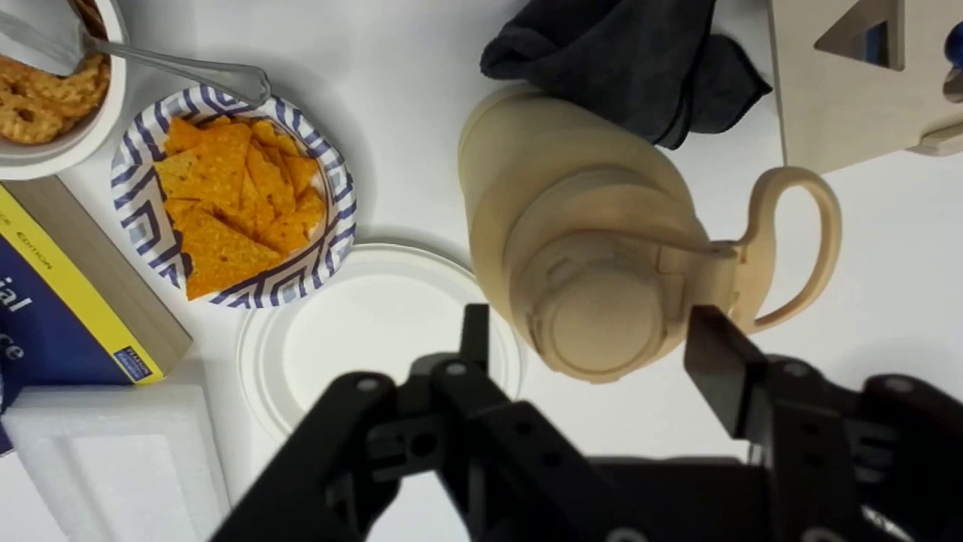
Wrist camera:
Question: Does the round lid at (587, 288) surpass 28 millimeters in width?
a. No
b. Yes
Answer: b.

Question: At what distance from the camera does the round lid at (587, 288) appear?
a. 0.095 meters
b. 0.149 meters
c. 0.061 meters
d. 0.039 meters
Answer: b.

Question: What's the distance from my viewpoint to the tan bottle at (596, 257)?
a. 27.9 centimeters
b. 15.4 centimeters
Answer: b.

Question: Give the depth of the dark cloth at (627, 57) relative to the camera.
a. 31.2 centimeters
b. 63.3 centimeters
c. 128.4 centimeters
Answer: a.

